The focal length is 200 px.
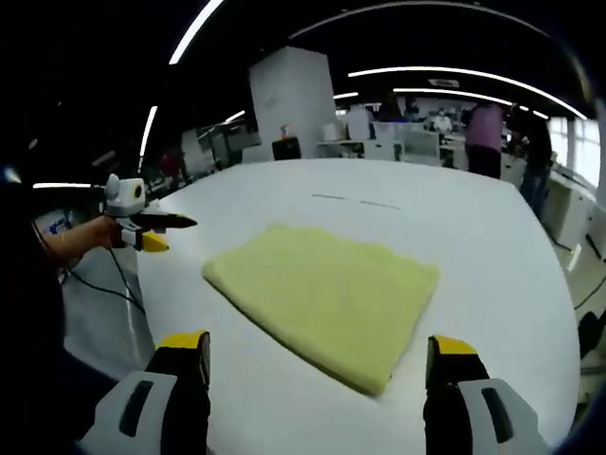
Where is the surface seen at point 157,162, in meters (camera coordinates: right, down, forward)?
(-3.962, -2.067, 3.600)

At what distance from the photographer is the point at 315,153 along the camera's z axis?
2.979 meters

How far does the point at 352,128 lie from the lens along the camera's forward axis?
2.270 m

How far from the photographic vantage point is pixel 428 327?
197 mm

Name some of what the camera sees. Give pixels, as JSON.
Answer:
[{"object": "table", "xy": [492, 246]}]

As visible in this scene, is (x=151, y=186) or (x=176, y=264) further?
(x=151, y=186)

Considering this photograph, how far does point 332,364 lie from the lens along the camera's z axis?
181 mm

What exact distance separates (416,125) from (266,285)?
237.5cm

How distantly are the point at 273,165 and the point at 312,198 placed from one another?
915 millimetres

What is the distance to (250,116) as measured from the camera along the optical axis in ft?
9.929

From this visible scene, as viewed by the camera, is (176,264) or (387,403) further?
(176,264)

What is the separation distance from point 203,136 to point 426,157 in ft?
16.957

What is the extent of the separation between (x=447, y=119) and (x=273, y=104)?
4.838 m

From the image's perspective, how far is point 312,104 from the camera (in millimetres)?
2690

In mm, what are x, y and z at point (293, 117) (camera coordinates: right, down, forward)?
(-327, -1916, 2576)

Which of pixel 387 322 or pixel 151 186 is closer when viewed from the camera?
pixel 387 322

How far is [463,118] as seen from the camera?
3.655 metres

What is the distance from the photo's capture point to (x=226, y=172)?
1.593 metres
